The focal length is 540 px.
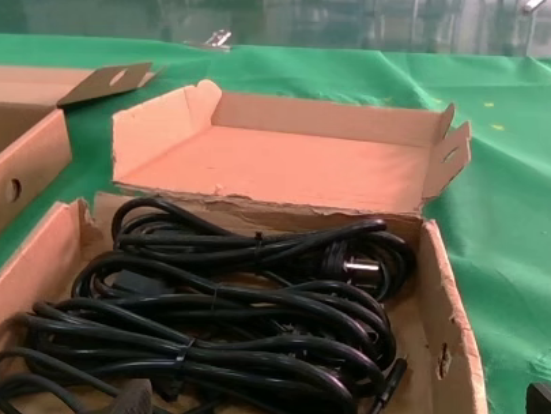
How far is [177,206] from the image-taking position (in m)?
0.378

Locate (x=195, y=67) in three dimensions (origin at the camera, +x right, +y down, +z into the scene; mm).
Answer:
(-101, -177, 679)

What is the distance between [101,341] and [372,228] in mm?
164

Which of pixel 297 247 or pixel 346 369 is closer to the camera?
pixel 346 369

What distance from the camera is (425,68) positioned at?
0.648 m

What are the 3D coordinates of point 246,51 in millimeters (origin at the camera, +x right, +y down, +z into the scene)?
(-38, -211, 718)

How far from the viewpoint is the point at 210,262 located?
0.336m

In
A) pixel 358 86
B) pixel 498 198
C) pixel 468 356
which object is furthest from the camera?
pixel 358 86

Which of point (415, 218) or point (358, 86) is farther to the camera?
point (358, 86)

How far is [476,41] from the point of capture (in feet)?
8.675

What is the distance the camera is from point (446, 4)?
3.124m

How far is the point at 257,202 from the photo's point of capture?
37.3 centimetres

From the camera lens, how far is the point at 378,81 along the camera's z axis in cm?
61.8

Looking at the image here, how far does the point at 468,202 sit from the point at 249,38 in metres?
2.746

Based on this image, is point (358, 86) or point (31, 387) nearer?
point (31, 387)

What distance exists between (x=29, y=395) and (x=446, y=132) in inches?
14.68

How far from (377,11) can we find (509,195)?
2.985 m

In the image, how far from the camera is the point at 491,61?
2.154 ft

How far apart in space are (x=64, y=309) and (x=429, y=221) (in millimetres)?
223

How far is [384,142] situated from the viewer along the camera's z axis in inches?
19.68

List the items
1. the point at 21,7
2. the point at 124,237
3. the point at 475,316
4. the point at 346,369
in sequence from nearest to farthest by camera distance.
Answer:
the point at 346,369 → the point at 475,316 → the point at 124,237 → the point at 21,7

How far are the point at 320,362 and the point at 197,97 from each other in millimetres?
334

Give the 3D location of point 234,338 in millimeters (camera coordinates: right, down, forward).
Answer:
(-22, 74, 308)
